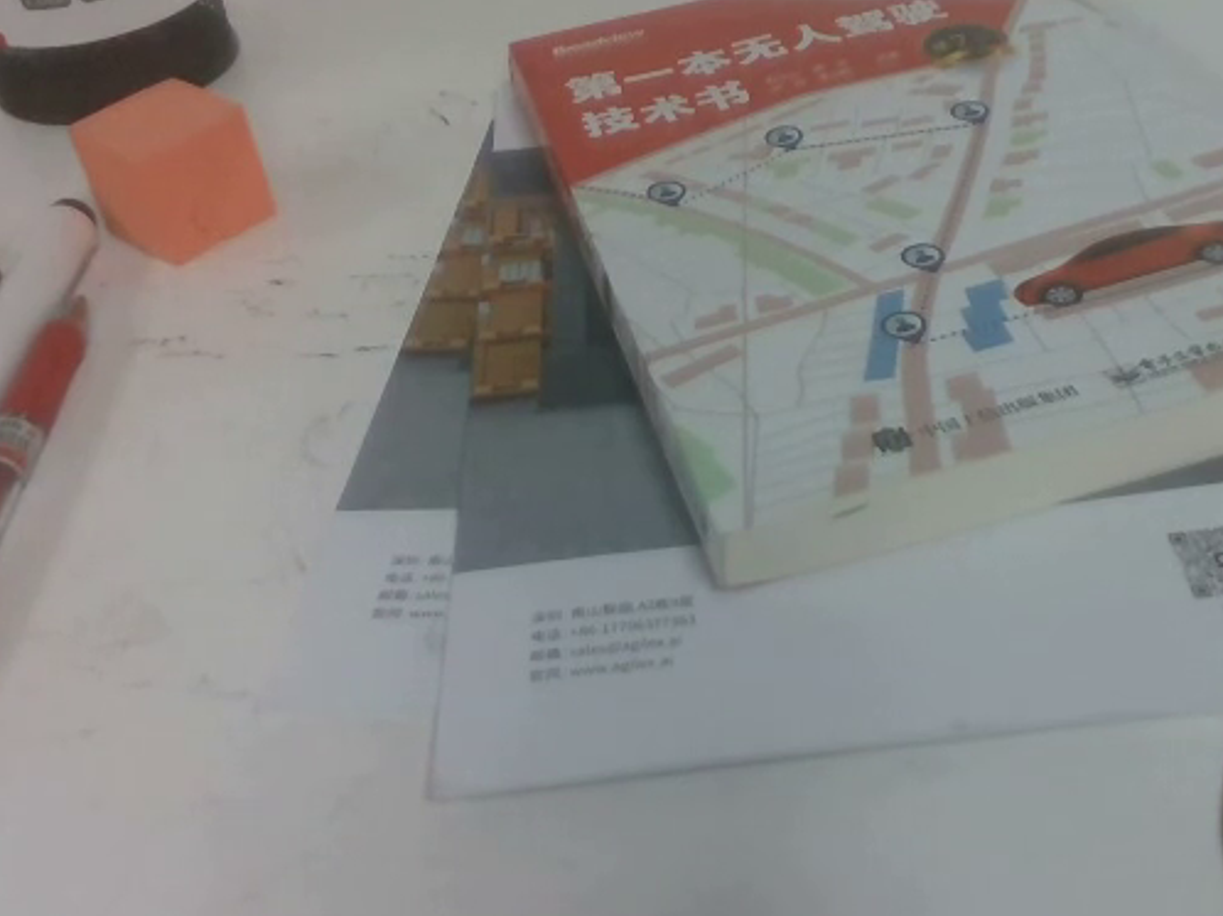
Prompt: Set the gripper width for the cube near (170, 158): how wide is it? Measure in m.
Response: Probably around 0.047 meters.

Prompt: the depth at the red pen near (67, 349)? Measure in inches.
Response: 15.4 inches from the camera.

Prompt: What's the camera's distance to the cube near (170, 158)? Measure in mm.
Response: 416 millimeters.

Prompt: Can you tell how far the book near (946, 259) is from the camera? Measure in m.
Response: The book near (946, 259) sits about 0.382 meters away.

